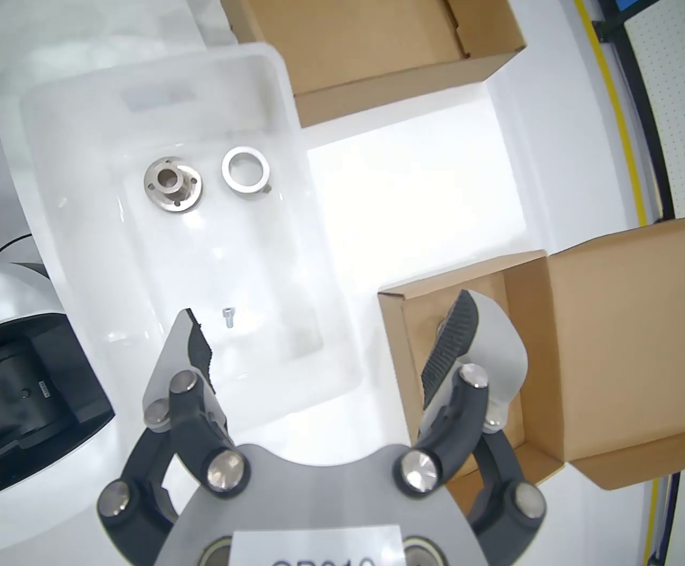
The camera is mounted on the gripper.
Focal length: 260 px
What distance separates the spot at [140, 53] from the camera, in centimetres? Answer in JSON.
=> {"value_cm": 25.2}
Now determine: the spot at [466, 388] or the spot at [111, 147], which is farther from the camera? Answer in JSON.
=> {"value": "spot at [111, 147]"}
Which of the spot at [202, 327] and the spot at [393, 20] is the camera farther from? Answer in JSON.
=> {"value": "spot at [393, 20]"}
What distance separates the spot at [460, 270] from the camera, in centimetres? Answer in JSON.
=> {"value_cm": 33.4}
